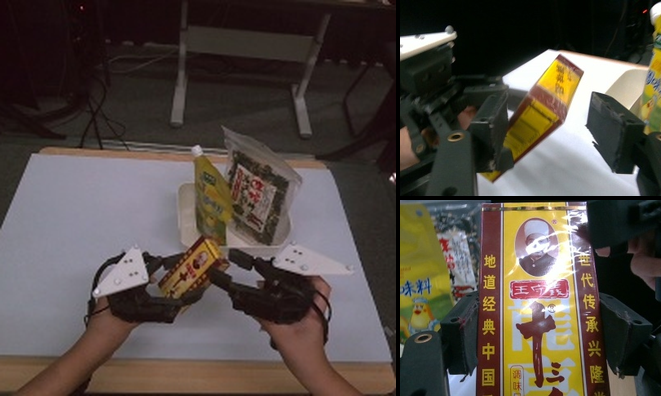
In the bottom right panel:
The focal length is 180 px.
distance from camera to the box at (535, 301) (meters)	0.08
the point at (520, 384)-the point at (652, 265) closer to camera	point at (520, 384)
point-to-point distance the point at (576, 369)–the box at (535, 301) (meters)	0.03
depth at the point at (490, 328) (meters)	0.08
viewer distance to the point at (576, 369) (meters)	0.08
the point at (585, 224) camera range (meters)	0.09
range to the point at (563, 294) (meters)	0.08
